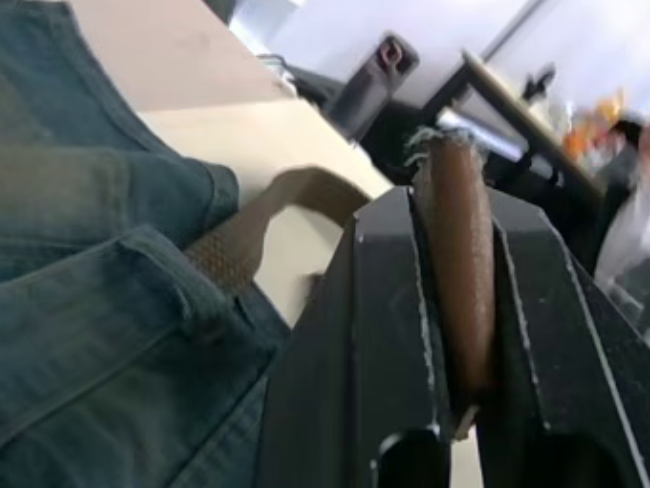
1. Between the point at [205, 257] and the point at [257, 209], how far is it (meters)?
~0.069 m
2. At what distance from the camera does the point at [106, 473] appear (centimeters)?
~22.3 cm
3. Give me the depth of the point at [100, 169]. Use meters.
~0.334 m
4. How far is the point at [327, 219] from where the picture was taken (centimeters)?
~51.4 cm
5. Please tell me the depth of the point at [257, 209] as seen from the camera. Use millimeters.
~411 mm
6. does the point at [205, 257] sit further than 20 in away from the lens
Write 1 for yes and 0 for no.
0
